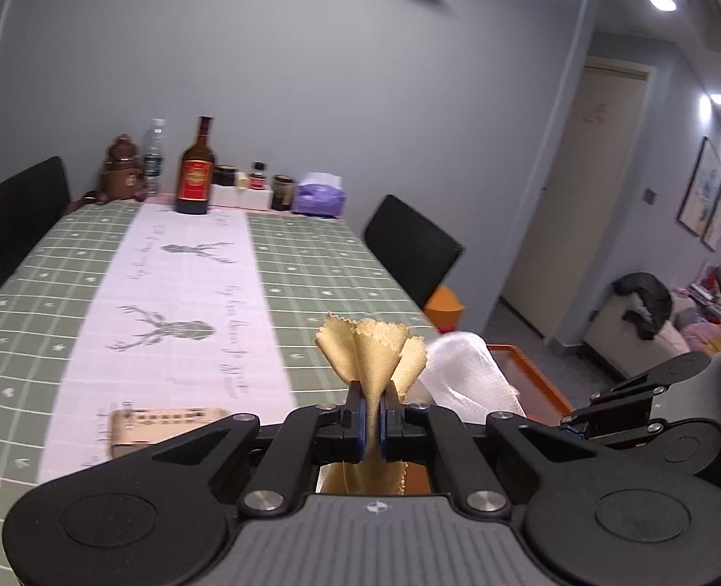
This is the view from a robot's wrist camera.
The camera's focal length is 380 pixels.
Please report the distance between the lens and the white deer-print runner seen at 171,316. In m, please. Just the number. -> 0.52
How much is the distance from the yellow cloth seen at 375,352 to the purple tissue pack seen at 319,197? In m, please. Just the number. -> 1.02
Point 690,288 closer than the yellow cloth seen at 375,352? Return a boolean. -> False
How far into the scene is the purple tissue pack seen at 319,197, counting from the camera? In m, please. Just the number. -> 1.10
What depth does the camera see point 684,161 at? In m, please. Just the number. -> 1.90
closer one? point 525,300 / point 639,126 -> point 639,126
